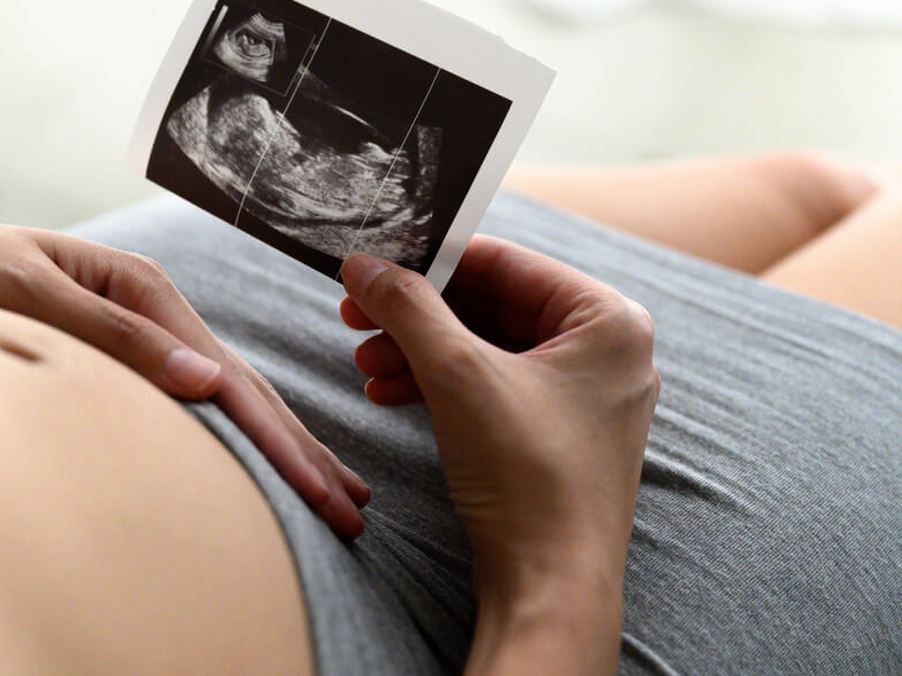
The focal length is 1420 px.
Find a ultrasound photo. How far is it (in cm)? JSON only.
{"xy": [321, 134], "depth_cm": 39.1}
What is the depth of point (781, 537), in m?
0.378
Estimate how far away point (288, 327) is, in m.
0.445
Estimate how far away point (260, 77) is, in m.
0.392
